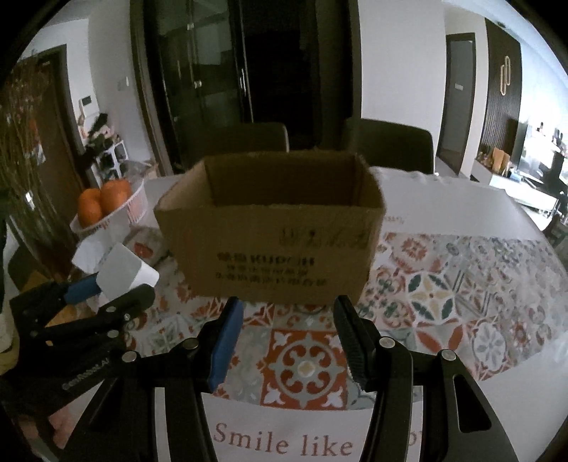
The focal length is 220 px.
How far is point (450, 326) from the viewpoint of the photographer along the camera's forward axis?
8.93 inches

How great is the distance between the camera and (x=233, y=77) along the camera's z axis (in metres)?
1.125

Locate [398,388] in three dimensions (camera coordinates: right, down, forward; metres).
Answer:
(0.033, 0.042, 0.048)

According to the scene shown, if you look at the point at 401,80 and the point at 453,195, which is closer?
the point at 453,195

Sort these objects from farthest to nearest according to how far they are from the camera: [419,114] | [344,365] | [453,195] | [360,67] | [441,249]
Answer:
[419,114] > [360,67] > [453,195] > [441,249] > [344,365]

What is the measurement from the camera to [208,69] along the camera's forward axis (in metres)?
1.078

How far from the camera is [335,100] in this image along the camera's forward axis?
1268mm

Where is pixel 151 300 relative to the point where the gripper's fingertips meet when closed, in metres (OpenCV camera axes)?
(-0.102, 0.005, 0.006)

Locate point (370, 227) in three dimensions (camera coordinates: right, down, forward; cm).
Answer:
(7.1, -1.5, 18.0)

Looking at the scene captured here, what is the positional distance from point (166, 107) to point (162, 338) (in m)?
1.745

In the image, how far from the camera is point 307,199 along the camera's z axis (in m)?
0.332

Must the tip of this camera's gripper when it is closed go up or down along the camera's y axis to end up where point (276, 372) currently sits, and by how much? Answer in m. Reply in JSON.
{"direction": "down", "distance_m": 0.108}

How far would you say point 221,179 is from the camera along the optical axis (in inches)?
12.62

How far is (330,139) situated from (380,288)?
57.63 inches

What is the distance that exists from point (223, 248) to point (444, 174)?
3060 millimetres

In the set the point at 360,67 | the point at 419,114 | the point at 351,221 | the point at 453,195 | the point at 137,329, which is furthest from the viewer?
the point at 419,114

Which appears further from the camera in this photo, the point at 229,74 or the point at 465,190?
the point at 229,74

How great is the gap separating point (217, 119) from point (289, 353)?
1.621m

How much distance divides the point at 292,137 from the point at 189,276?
147.3cm

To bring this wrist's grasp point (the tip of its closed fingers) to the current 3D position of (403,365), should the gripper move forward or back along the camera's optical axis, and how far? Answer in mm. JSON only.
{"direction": "back", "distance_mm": 72}

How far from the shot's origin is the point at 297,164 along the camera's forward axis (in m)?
0.294

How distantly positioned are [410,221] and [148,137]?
6.038 ft

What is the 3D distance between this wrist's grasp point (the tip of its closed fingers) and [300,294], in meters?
0.133

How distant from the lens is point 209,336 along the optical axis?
0.080 meters

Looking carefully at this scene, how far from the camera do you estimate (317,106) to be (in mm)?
1308

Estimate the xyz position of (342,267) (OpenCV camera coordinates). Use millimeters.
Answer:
(56, 23, 218)
